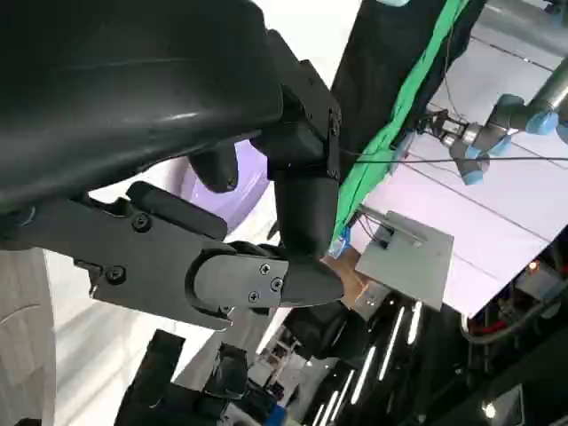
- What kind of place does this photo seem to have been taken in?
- It looks like an indoor robotics lab or workshop.
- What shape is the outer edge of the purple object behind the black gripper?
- Rounded, curved
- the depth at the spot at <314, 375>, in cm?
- 619.3 cm
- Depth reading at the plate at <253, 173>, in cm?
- 46.7 cm
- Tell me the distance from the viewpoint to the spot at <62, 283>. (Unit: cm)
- 25.7 cm
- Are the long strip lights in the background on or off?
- The strip lights are on.
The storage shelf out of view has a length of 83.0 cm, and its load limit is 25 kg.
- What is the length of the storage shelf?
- 83.0 cm
